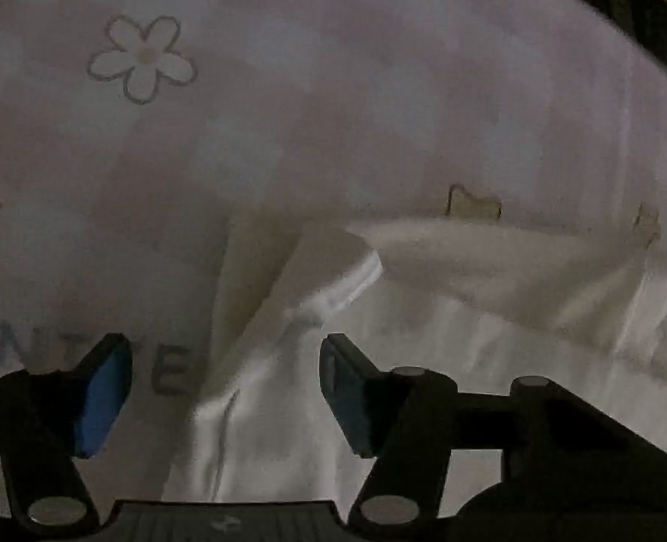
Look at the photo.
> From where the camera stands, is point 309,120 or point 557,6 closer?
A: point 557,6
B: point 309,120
B
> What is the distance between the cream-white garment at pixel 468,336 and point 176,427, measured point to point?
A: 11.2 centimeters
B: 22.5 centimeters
A
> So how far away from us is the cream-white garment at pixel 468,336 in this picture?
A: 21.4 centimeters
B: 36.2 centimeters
A
